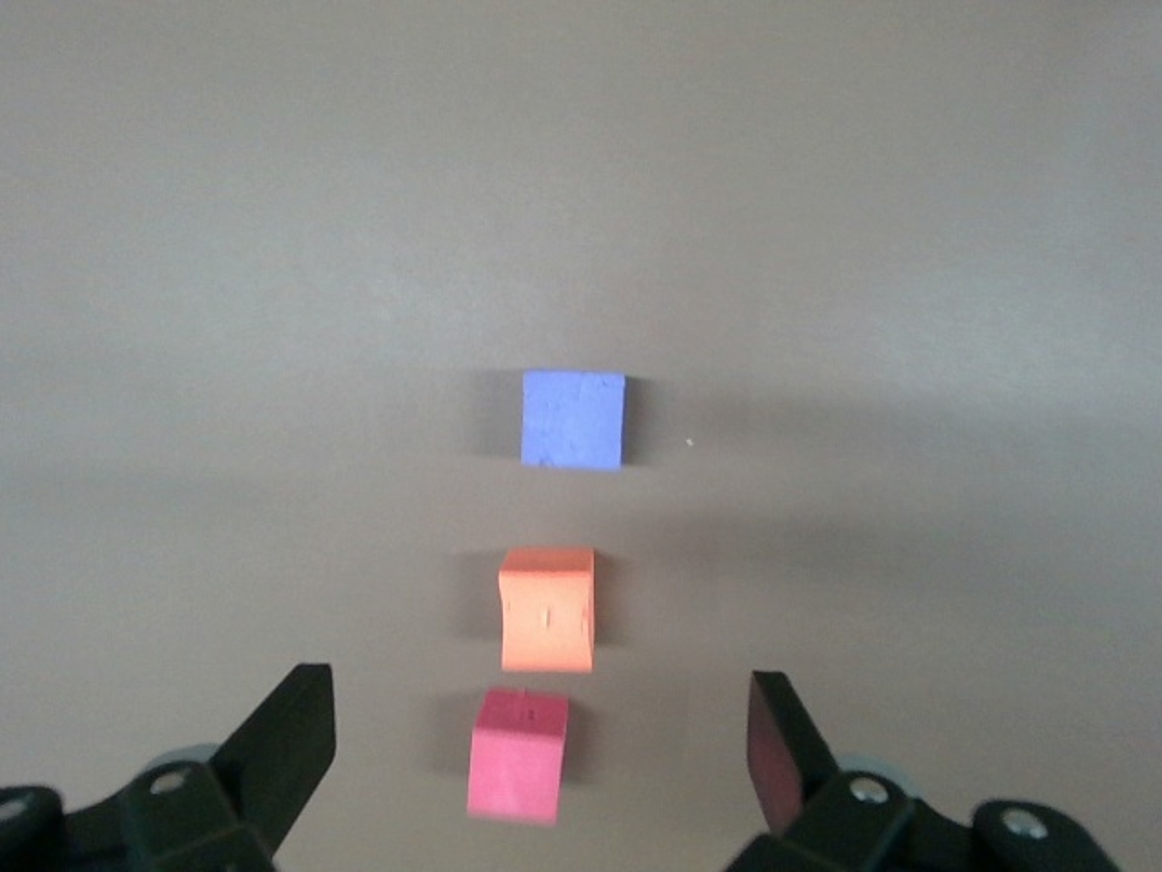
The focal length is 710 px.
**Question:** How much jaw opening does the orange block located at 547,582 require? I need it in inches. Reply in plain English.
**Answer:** Edge to edge, the orange block located at 547,582 spans 2.3 in.

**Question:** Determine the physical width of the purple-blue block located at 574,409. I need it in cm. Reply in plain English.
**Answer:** To fit around the purple-blue block located at 574,409, the fingers should spread 6.0 cm.

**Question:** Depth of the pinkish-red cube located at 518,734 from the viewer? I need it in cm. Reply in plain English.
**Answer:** The distance from the camera to the pinkish-red cube located at 518,734 is 46.2 cm.

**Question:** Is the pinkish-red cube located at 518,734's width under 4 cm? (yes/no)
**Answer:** No

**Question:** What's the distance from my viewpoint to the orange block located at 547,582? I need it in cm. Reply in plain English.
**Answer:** From the lens, the orange block located at 547,582 is about 45.2 cm away.

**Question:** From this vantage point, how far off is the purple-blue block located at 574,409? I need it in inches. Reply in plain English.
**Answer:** The camera sees the purple-blue block located at 574,409 at a depth of 17.0 in.

